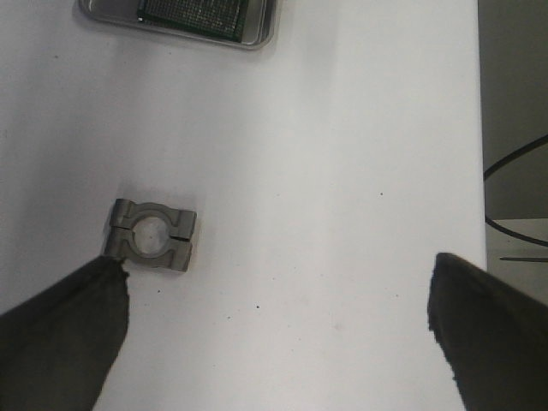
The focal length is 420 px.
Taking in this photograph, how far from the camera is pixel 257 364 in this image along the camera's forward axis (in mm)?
268

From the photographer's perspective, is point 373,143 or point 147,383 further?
point 373,143

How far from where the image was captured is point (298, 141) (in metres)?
0.313

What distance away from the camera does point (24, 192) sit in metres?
0.276

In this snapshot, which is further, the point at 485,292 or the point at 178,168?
the point at 178,168

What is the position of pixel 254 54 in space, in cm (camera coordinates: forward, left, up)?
(32.7, 1.6, 10.3)

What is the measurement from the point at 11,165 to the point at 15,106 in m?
0.043

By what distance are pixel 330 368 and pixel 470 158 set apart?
0.623 ft

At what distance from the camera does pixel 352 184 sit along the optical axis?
310 mm

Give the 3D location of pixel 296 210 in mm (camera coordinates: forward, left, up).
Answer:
(299, -16, -17)

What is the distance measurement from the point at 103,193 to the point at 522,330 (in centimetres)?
26.6

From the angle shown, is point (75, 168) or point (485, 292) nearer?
point (485, 292)

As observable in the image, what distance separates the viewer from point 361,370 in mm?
276

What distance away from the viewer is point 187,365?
0.263 meters

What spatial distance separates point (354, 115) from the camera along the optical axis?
32.5 centimetres

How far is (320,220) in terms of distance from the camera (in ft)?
0.982

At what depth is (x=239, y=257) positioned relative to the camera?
0.284 meters

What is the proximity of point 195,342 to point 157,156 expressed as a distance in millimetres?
127

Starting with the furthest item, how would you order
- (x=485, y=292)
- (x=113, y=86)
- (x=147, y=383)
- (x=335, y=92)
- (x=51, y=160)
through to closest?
(x=335, y=92) → (x=113, y=86) → (x=51, y=160) → (x=147, y=383) → (x=485, y=292)

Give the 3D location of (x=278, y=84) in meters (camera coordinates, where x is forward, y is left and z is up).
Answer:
(0.324, -0.003, 0.079)

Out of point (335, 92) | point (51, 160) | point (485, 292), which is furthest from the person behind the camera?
point (335, 92)

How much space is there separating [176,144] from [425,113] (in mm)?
194

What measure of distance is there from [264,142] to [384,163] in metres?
0.093
